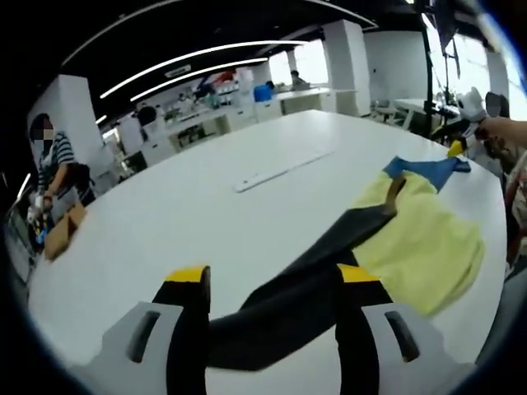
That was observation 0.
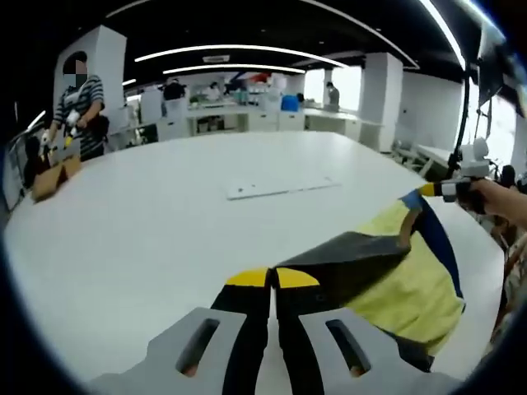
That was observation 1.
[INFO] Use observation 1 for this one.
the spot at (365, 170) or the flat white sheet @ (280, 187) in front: The flat white sheet @ (280, 187).
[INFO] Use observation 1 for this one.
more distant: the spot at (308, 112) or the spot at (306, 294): The spot at (308, 112).
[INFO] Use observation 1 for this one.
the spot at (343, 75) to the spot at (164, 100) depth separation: 2702 millimeters.
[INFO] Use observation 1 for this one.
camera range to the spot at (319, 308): 65 millimeters.
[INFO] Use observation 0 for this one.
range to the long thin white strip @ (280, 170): 445 millimeters.
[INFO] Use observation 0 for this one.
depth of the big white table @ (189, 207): 382 millimeters.
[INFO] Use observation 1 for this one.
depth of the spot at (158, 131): 1689 millimeters.
